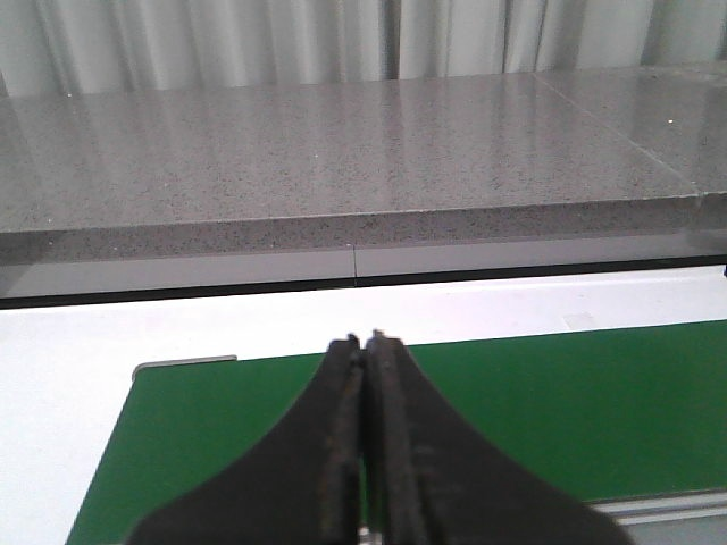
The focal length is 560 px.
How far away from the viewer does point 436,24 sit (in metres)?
1.12

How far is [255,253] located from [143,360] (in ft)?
0.52

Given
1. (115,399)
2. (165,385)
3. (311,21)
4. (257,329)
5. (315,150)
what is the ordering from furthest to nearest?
(311,21) > (315,150) > (257,329) > (115,399) > (165,385)

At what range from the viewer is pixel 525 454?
345 mm

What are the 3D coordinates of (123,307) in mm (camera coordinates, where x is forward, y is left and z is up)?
(629, 271, -67)

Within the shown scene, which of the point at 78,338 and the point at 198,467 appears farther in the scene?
the point at 78,338

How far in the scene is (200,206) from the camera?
626 millimetres

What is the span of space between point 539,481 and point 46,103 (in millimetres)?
1201

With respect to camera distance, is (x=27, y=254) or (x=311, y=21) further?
(x=311, y=21)

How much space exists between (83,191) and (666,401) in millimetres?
647

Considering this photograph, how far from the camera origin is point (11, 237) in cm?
59.6

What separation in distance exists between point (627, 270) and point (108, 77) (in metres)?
1.01

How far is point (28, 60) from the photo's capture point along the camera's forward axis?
42.35 inches

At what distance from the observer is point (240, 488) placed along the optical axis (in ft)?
0.21

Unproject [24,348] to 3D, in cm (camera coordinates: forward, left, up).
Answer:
(57.3, 34.7, -10.3)

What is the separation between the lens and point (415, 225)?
598mm

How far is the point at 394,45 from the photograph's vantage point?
1.14 m

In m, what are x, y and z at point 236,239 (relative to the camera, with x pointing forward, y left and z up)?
(0.602, 0.138, 0.009)

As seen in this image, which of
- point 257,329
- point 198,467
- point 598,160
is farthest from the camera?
point 598,160

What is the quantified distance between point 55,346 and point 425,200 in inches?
16.30

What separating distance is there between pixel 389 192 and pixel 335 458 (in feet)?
1.87

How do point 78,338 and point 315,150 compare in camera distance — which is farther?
point 315,150

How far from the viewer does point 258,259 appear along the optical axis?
24.72 inches
